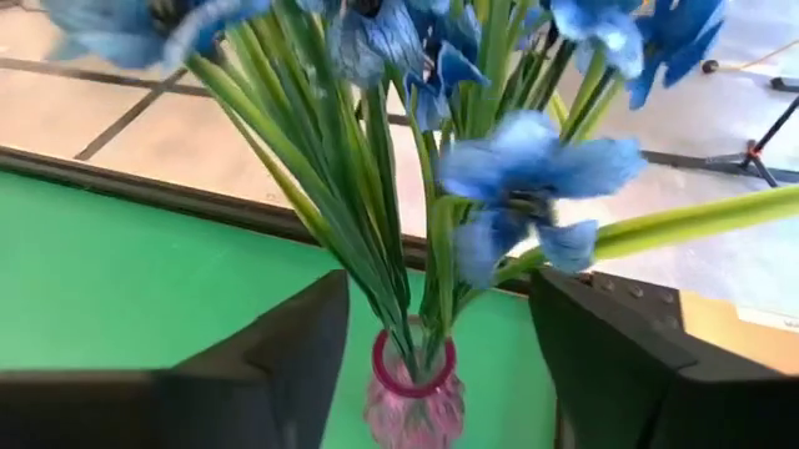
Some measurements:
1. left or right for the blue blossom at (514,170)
right
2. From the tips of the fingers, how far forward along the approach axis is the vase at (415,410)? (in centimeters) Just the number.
6.1
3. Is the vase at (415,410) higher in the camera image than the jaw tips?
No.
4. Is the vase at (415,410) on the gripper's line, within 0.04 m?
No.
